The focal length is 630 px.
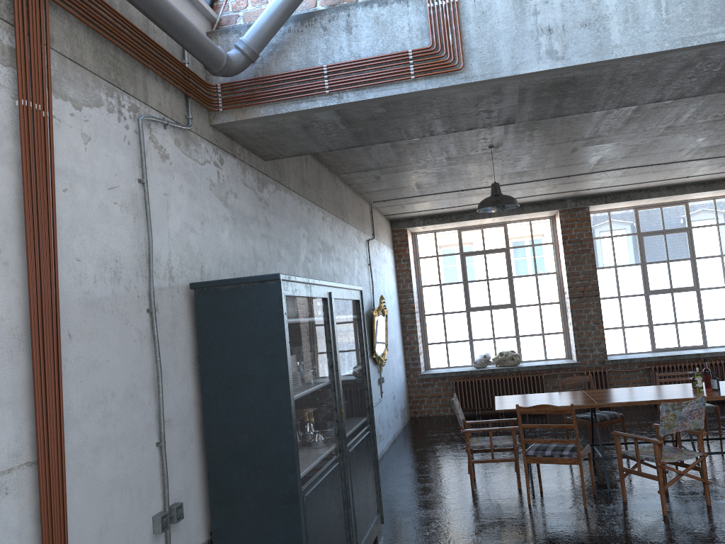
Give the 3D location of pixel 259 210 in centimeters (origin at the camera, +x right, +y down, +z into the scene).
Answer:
(-85, -50, 516)

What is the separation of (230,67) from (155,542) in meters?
2.82

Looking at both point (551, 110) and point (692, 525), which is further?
point (692, 525)

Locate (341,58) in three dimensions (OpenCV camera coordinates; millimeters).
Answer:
(-140, -1428, 4200)

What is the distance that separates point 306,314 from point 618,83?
2.65m

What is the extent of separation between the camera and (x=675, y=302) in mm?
12145

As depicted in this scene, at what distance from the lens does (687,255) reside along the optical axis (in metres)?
12.2

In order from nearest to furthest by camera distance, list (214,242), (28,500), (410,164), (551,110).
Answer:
(28,500), (214,242), (551,110), (410,164)

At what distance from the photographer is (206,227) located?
13.6ft

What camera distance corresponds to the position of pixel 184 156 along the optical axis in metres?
3.94

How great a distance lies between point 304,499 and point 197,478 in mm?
637

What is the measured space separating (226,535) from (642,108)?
224 inches

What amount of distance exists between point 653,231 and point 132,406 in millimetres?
11523

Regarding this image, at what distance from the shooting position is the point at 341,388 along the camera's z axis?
4.82 metres

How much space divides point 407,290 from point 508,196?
17.5 feet

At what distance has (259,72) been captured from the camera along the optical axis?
431 centimetres

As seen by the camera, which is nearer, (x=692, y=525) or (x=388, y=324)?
(x=692, y=525)

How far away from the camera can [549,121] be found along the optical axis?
22.0ft

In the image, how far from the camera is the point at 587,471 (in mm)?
7259

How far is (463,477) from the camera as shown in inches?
296

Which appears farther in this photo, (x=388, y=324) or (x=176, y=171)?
(x=388, y=324)

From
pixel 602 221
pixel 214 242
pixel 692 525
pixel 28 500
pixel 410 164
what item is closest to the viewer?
pixel 28 500

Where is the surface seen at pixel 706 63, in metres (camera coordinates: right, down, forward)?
(2.23, -1.35, 4.07)
